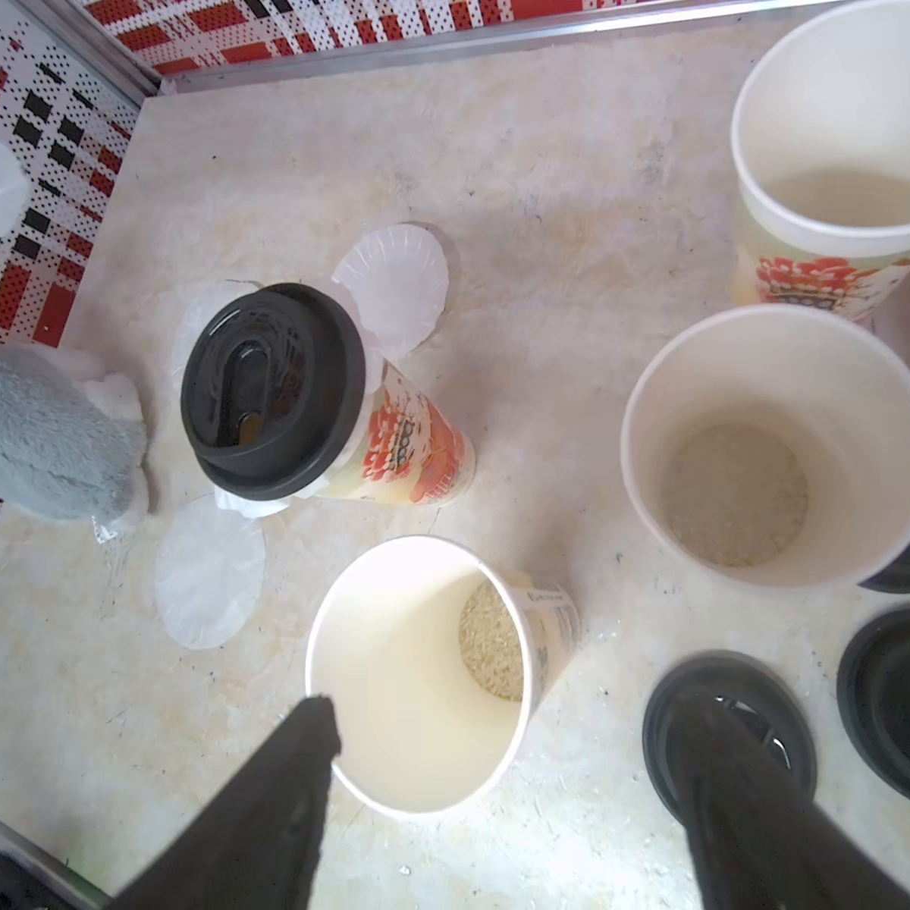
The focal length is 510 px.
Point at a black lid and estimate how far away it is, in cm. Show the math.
Location: (270, 387)
Opposite edges: (180, 392), (364, 392)
Span in the image = 364 - 180 = 184 px
Real span ≈ 8.0 cm
Depth = focal length · real span / span in the image = 510 · 8.0 / 184 = 22.2 cm
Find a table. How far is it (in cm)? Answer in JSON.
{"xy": [555, 198], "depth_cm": 40.5}
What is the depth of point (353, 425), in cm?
21.4
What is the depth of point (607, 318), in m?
0.37
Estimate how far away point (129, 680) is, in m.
0.43
